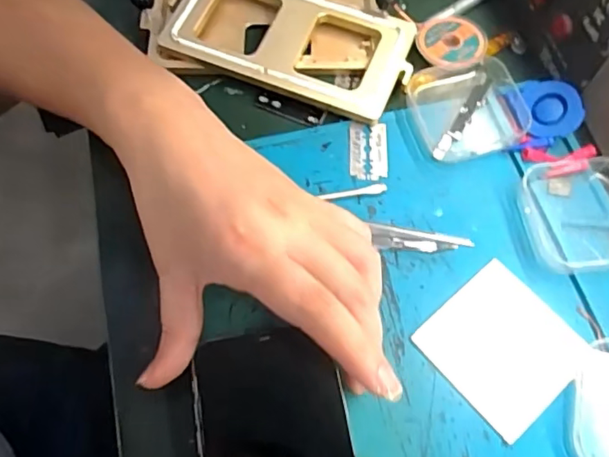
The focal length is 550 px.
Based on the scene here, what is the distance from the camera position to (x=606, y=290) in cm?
29.7

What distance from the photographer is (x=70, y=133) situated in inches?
49.76

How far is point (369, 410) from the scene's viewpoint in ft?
0.885

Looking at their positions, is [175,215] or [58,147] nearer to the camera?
[175,215]

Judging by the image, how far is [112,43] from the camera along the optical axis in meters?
0.316

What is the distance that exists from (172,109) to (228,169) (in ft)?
0.150

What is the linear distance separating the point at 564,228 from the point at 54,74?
0.295 meters

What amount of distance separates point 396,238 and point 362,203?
1.19 inches

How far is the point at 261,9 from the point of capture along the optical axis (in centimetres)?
38.8

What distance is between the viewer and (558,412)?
272 millimetres

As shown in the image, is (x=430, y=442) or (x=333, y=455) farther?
(x=333, y=455)

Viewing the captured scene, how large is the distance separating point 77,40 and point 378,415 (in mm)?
254

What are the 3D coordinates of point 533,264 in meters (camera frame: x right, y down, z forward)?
(0.127, 0.020, 0.307)

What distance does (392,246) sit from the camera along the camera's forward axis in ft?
1.013

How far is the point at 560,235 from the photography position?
312mm

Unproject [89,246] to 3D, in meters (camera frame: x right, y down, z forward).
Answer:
(-0.455, 0.037, 1.170)

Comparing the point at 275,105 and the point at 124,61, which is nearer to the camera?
the point at 124,61

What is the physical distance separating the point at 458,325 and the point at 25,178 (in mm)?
1181

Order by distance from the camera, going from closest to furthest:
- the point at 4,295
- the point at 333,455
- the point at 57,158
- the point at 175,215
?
1. the point at 175,215
2. the point at 333,455
3. the point at 4,295
4. the point at 57,158

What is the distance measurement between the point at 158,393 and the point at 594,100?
0.297m

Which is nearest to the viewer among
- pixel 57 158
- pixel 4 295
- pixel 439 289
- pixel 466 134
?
pixel 439 289

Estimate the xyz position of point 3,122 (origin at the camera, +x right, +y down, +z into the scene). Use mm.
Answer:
(-688, -241, 1265)

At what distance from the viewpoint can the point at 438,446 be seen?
266 mm
